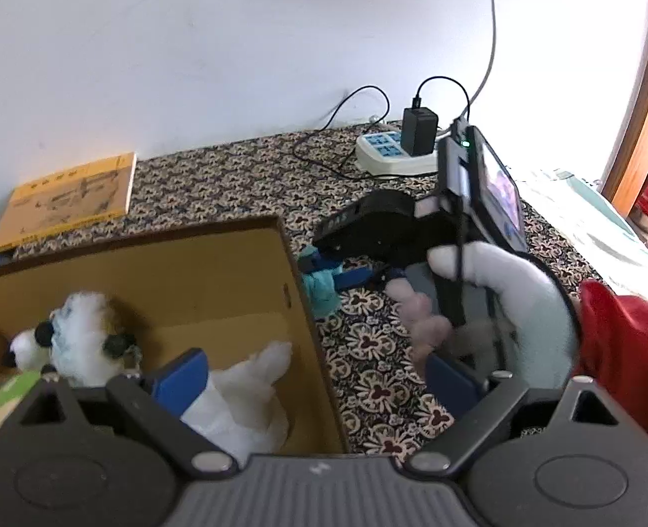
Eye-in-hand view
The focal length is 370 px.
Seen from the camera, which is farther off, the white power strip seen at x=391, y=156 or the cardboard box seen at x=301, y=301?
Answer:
the white power strip
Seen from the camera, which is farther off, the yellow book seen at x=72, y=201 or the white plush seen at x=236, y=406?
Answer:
the yellow book
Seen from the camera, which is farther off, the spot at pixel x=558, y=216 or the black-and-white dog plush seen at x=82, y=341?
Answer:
the spot at pixel x=558, y=216
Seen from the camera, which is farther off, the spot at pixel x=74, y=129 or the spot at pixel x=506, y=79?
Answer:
the spot at pixel x=506, y=79
